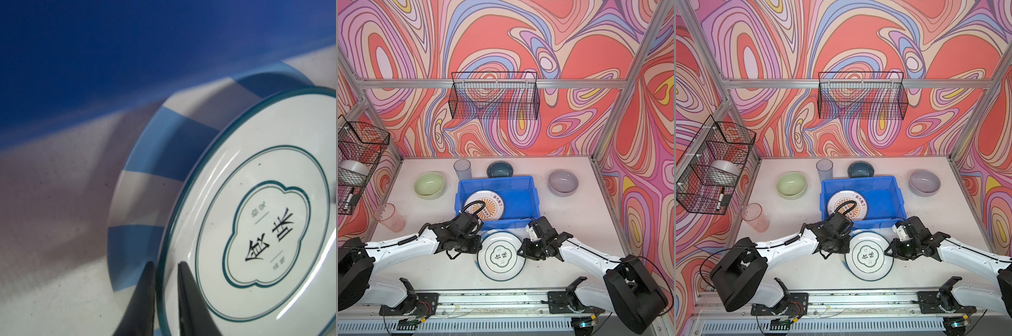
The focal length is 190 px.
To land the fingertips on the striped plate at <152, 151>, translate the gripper 0.6 cm left, 4.9 cm up and 3.1 cm forward.
